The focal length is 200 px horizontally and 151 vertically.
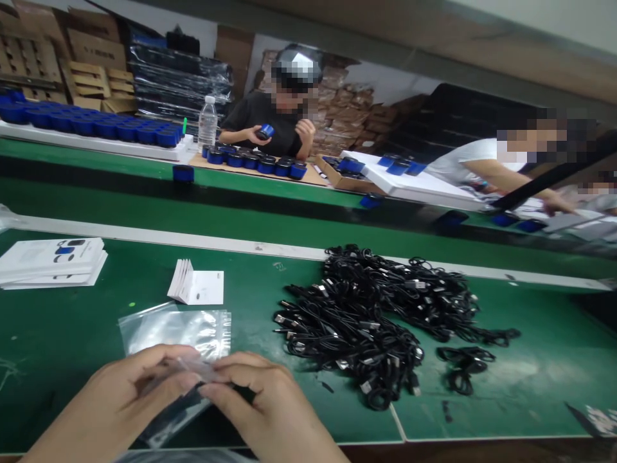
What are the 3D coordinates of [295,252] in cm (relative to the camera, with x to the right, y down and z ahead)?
(-2.9, 6.0, 44.2)

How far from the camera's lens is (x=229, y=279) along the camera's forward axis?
0.32 meters

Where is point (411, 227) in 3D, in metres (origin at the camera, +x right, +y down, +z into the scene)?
(0.410, -0.024, 1.001)

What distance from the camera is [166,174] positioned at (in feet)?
1.72

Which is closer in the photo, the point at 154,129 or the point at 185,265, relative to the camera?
the point at 185,265

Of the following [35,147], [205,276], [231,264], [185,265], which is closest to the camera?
[185,265]

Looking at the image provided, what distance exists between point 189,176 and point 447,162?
5.107 feet

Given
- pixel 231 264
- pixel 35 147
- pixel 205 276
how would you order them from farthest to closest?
pixel 35 147
pixel 231 264
pixel 205 276

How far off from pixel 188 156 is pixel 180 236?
542 mm

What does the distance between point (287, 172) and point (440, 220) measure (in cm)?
69.1

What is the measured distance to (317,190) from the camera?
2.578 feet

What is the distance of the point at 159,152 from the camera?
1.812 ft

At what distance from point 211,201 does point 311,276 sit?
16.64 inches

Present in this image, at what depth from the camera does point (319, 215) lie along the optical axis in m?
0.80

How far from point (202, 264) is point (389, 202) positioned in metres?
0.82

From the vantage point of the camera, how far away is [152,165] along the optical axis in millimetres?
531

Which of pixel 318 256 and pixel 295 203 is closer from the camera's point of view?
pixel 318 256

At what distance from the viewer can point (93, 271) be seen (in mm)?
217

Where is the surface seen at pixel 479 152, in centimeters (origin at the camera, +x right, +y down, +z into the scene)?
(84.1, -54.0, 133.1)

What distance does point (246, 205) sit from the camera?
2.051 ft

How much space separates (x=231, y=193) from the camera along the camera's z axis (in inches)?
23.46

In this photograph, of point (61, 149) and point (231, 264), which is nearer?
point (231, 264)

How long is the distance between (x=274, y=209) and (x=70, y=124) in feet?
2.34
